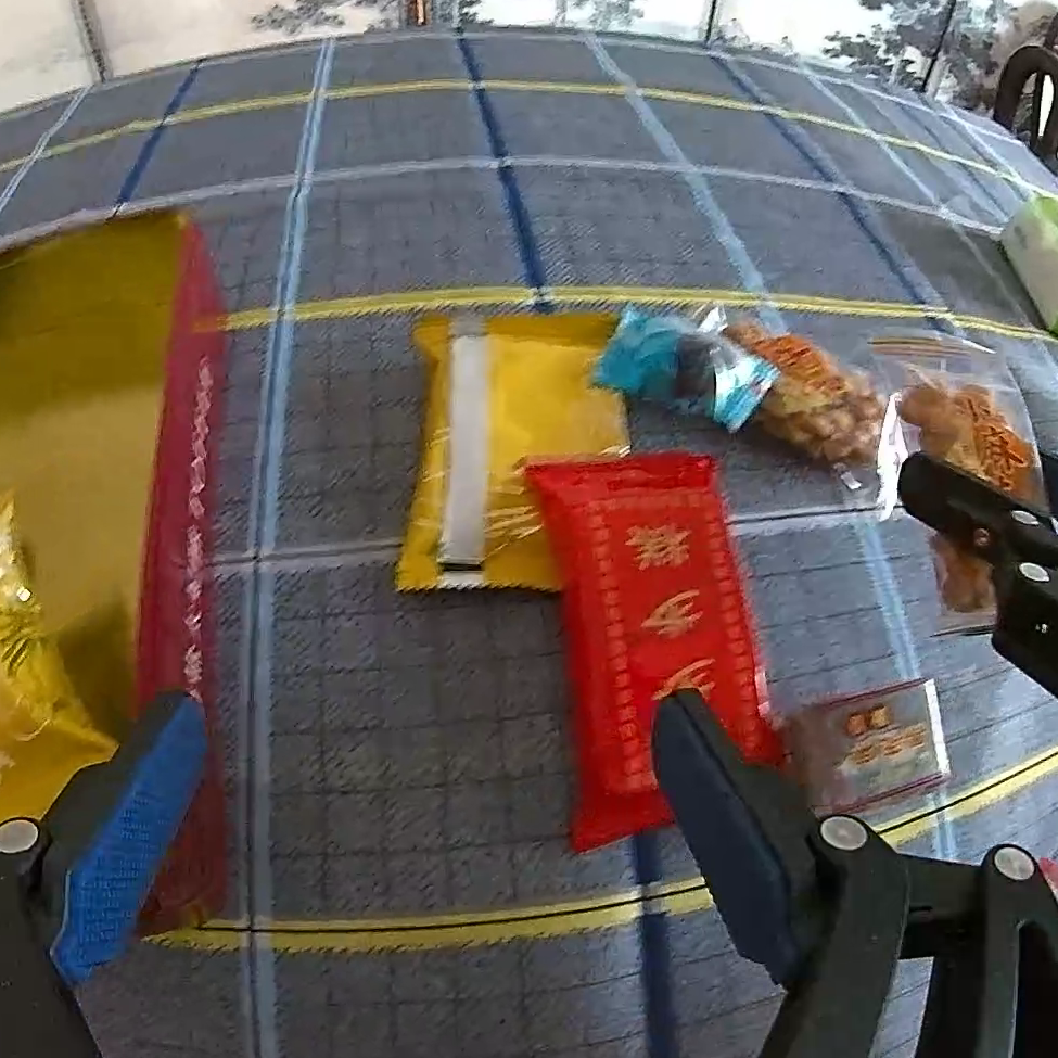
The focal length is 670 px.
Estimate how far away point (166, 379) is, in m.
0.166
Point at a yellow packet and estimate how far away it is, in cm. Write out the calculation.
Location: (514, 395)
Endpoints: (422, 450), (625, 452)
Size in the image = √((625 - 422)² + (452 - 450)²) = 203 px
Physical size ≈ 6.1 cm
Depth = focal length · physical size / size in the image = 670 · 6.1 / 203 = 20.1 cm
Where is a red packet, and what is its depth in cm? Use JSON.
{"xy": [652, 601], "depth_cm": 16.9}
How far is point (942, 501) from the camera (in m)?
0.136
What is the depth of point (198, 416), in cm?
19.4
